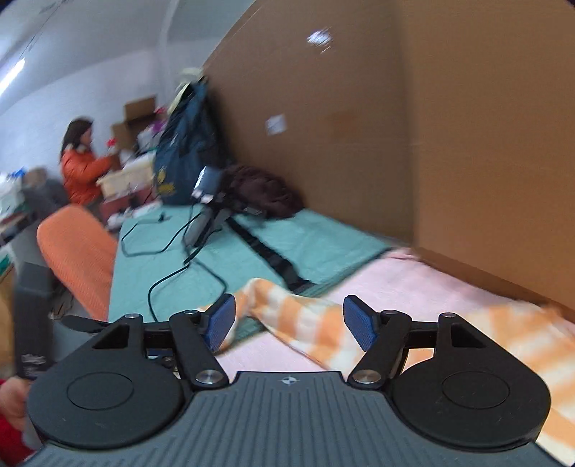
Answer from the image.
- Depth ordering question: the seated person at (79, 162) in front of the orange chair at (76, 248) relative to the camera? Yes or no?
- no
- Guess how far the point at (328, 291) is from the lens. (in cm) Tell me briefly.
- From the viewpoint of this photo, the point at (328, 291) is 35.0 cm away.
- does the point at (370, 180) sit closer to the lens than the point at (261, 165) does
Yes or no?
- yes
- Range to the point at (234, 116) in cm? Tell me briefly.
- From where the picture was taken, the point at (234, 116) is about 76.2 cm away.
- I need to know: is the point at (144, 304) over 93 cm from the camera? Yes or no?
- no
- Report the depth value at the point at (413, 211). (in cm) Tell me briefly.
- Relative to the camera, the point at (413, 211) sits at a depth of 37.9 cm.
